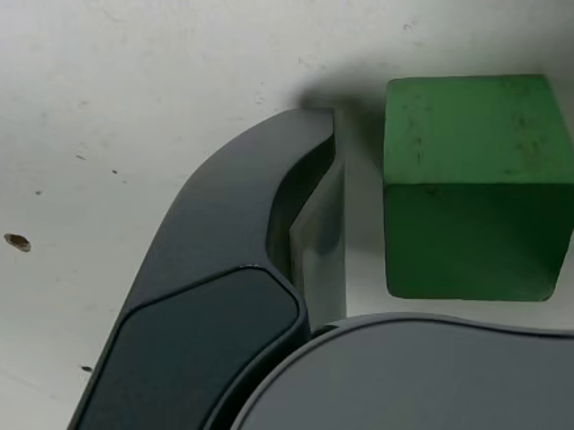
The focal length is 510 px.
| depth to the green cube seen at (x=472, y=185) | 95 millimetres |
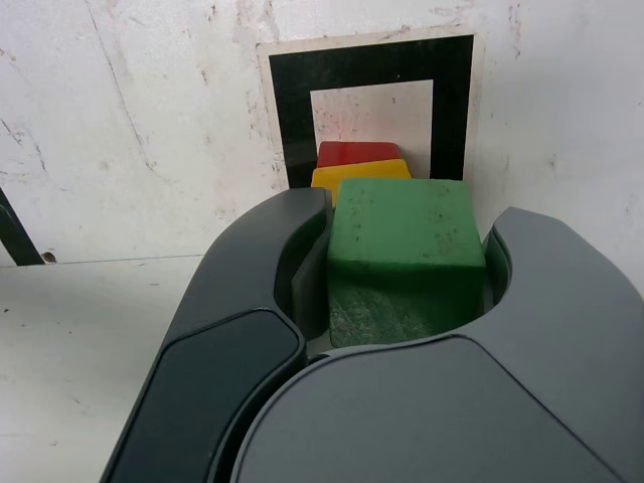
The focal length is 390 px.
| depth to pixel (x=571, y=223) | 232 millimetres |
